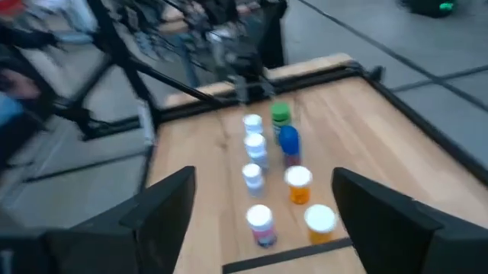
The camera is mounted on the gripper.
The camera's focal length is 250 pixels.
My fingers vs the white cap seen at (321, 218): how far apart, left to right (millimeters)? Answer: Right: 110 mm.
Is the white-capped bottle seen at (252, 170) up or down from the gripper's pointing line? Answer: Down.
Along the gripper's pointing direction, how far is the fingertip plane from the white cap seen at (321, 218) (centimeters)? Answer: 21.6 cm.
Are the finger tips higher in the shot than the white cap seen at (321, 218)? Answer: Yes.
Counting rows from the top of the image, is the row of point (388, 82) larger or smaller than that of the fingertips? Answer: Smaller.
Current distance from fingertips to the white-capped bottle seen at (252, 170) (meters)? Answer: 0.373 m.
